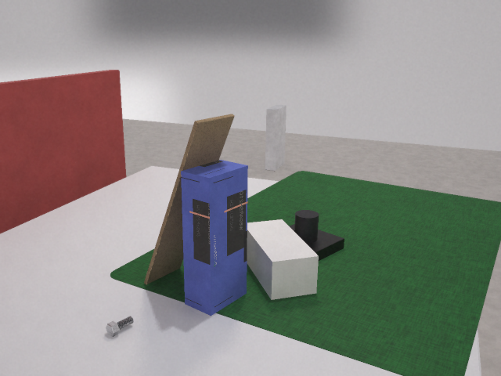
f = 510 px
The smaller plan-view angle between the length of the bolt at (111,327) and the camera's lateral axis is 50 deg.
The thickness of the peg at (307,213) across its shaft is 32mm.
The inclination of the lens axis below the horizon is 18 deg.
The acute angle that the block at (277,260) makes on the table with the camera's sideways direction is 73 deg.
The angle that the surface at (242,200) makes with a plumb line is 0 deg.
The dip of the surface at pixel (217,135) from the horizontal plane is 67 deg.
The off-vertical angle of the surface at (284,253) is 90 deg.
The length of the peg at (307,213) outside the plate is 37mm.
